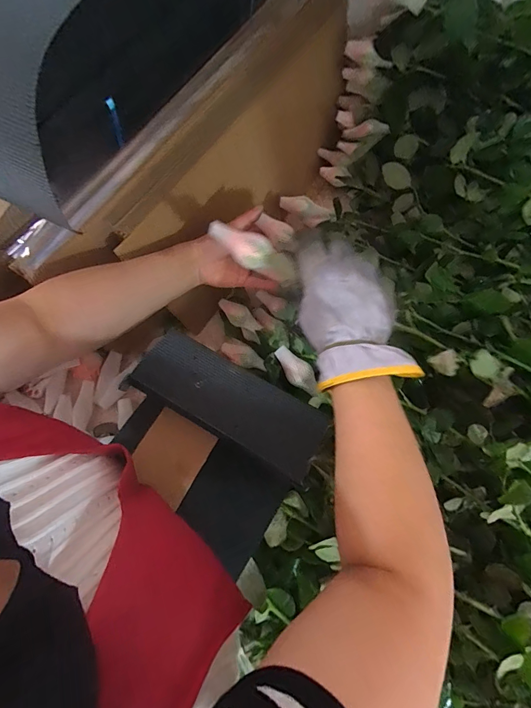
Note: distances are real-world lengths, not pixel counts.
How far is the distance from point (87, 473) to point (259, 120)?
21.45 inches

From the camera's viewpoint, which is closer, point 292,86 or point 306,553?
point 306,553

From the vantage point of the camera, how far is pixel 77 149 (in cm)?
44.6

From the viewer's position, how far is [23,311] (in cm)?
35.2

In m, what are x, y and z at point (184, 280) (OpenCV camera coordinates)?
(-0.107, -0.098, 0.469)

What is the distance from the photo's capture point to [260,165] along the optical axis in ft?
1.967

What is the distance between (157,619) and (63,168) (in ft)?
1.689

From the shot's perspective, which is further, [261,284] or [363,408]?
[261,284]

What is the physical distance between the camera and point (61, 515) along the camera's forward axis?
23.1 centimetres

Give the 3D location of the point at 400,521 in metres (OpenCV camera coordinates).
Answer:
(0.099, 0.123, 0.272)

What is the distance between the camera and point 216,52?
20.41 inches

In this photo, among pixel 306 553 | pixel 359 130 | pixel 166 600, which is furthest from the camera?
pixel 359 130

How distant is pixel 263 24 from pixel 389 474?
2.249 feet

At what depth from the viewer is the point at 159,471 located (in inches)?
16.68

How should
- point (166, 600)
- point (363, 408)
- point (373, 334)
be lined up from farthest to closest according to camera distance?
point (373, 334) > point (363, 408) > point (166, 600)

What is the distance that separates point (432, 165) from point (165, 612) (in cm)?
70.9

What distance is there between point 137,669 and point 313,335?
0.282 meters

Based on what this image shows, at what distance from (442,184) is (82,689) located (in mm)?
742

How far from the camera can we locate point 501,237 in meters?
0.588

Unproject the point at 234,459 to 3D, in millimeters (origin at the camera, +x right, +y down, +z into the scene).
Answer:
(-37, 123, 426)

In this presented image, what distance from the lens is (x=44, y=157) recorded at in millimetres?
432

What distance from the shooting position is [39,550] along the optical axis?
203 millimetres

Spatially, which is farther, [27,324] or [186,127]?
[186,127]
